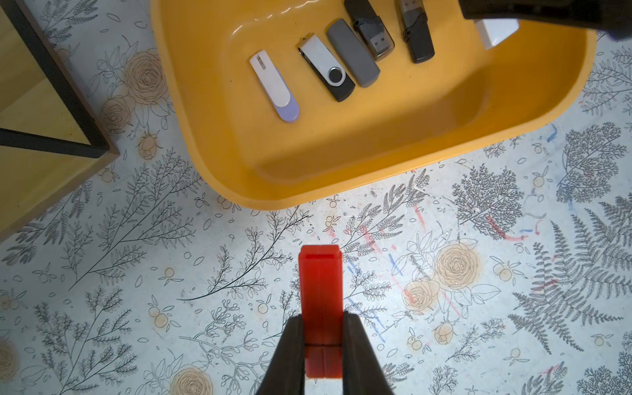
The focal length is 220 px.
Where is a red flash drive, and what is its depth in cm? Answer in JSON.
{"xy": [319, 258], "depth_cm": 7.3}
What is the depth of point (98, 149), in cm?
17.3
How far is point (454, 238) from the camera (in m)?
0.193
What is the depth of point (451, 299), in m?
0.195
